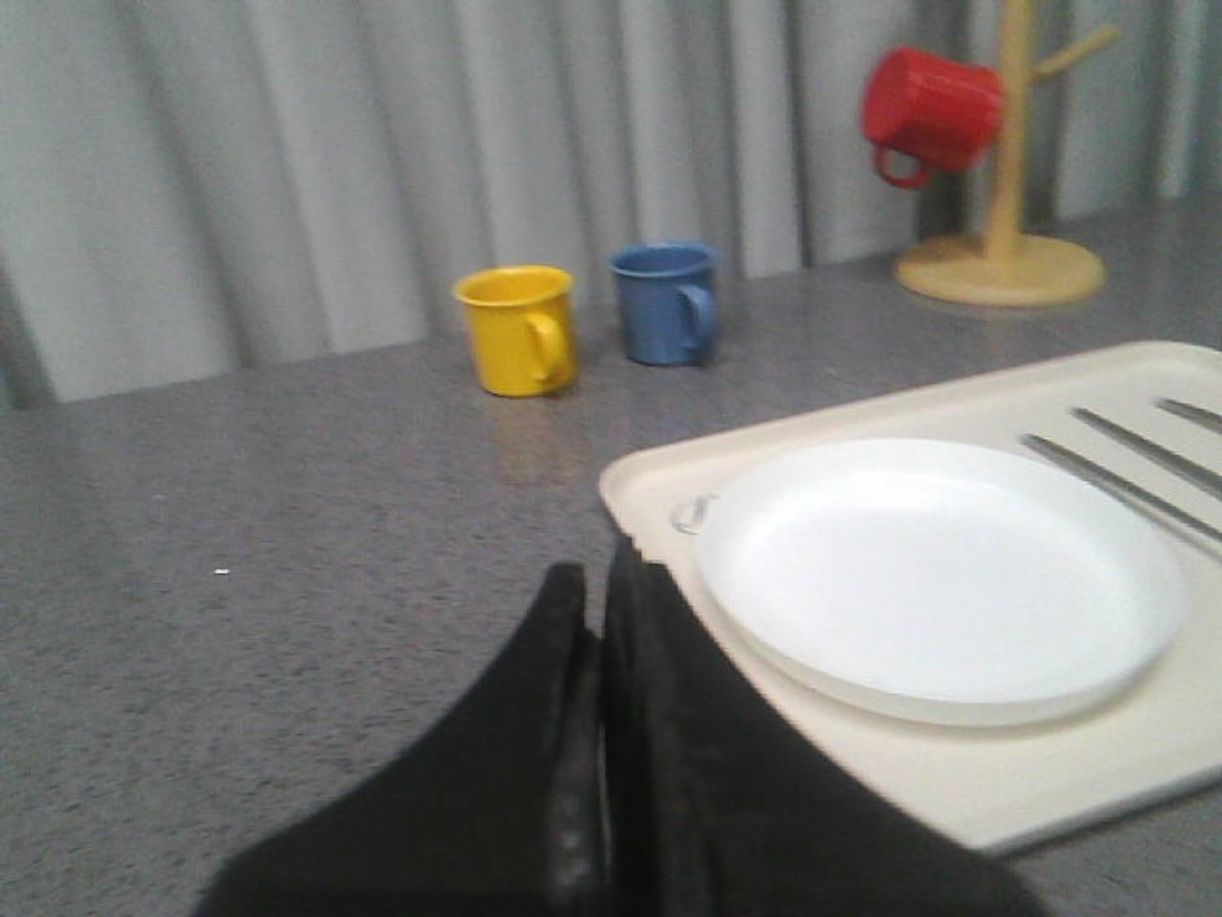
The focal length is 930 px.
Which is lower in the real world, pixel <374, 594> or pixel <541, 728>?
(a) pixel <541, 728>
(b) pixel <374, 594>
(b) pixel <374, 594>
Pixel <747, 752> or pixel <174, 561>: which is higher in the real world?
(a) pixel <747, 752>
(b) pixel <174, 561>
(a) pixel <747, 752>
